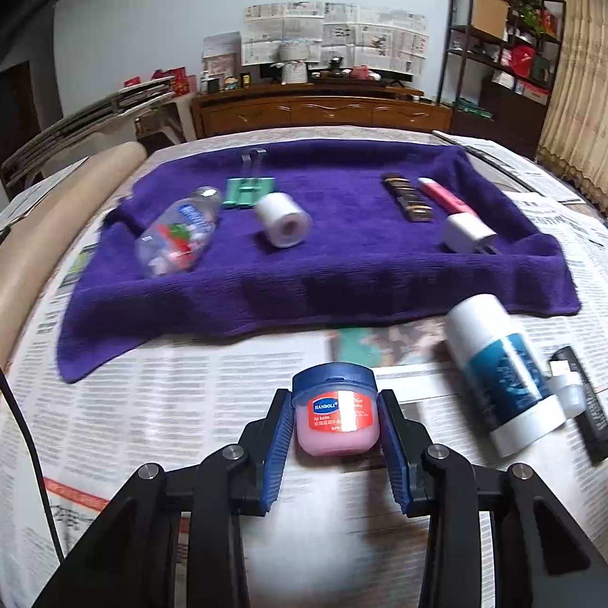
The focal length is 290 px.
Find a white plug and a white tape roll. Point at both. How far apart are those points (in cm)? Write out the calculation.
White plug: pixel (467, 232), depth: about 17.6 cm
White tape roll: pixel (284, 219), depth: about 17.5 cm
Offset across the image: about 12.5 cm
Depth offset = 17.6 - 17.5 = 0.1 cm
Distance = sqrt(offset across the image^2 + depth offset^2) = sqrt(12.5^2 + 0.1^2) = 12.5 cm
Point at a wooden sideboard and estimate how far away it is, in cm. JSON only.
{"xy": [319, 112], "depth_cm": 154.9}
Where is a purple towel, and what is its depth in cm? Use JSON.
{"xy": [338, 276], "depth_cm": 13.5}
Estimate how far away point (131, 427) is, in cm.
11.5
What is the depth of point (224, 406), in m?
0.127
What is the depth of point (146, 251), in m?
0.148
